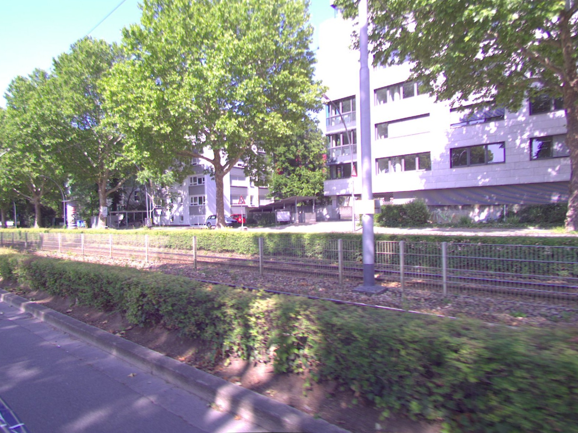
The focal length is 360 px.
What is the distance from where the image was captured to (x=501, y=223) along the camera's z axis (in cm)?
2170

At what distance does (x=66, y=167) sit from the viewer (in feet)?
134

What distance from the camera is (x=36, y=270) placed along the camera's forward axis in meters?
6.59

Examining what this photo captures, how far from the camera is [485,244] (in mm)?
8464

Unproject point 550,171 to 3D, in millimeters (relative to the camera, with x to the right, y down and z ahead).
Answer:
(18735, -3156, 26770)

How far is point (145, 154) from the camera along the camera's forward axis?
27.0m

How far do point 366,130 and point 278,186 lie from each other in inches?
1871

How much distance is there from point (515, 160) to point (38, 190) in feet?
254

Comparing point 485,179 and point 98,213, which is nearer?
point 485,179

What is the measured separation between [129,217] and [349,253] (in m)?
54.7

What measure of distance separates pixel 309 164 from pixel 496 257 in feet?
161

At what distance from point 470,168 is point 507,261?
2452 cm

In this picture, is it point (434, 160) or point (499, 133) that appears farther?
point (434, 160)

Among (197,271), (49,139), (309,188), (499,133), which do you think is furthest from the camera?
(309,188)

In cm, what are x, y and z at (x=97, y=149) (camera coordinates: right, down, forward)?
(-2616, -895, 4802)

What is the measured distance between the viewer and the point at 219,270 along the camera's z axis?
939cm

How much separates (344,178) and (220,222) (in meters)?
14.0

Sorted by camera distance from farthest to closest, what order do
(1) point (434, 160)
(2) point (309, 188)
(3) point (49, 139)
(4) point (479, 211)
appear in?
1. (2) point (309, 188)
2. (3) point (49, 139)
3. (1) point (434, 160)
4. (4) point (479, 211)

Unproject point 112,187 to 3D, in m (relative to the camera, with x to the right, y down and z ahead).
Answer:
(-28.69, -4.60, 57.26)

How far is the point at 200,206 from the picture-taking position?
58.0 meters

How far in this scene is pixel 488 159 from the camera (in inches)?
1167

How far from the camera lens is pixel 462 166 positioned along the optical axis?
101 feet
